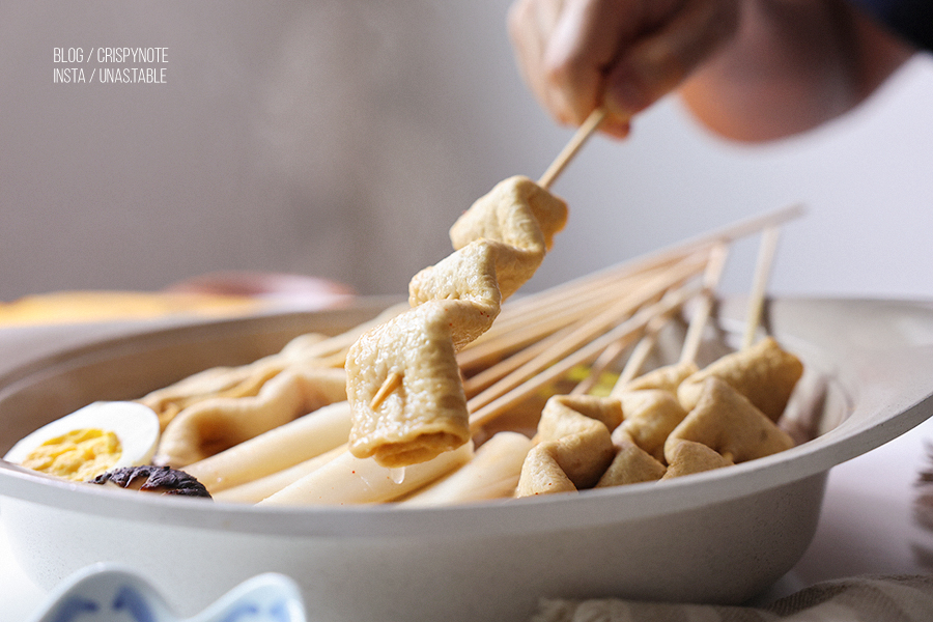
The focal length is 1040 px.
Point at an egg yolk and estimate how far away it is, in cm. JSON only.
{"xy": [76, 454], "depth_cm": 39.9}
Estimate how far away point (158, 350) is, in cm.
50.8
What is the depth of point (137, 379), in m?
0.495
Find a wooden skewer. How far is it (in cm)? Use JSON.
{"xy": [542, 184], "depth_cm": 39.8}
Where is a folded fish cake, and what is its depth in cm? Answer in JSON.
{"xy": [444, 326], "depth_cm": 29.8}
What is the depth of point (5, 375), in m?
0.433
